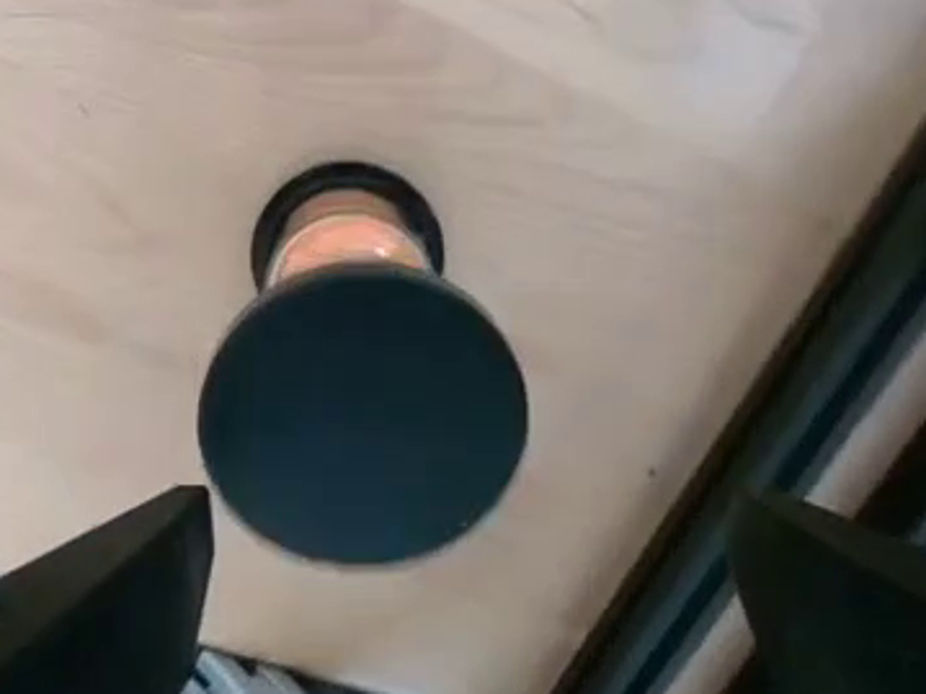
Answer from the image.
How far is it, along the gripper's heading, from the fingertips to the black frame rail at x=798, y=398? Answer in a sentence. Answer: In the pointing direction, the distance still to close between the jaws and the black frame rail at x=798, y=398 is 9.8cm.
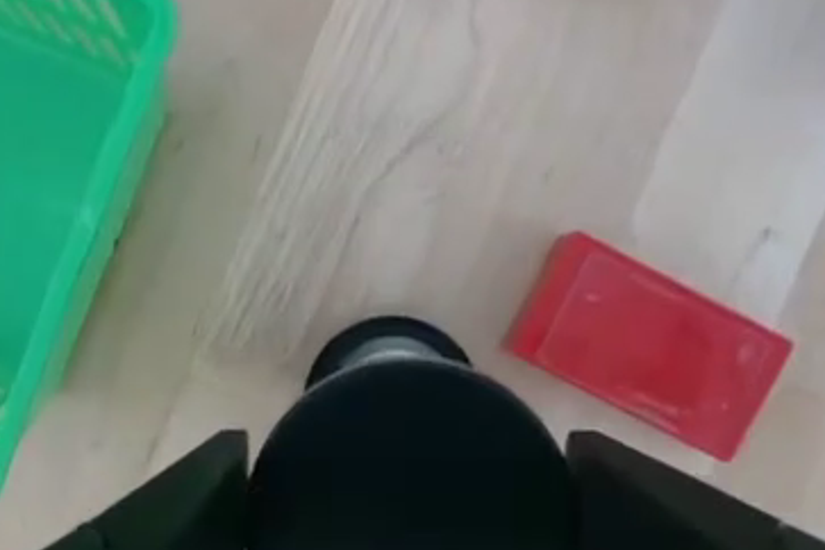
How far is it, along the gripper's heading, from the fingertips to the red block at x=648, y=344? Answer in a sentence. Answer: In the pointing direction, the distance still to close between the jaws and the red block at x=648, y=344 is 7.0cm.
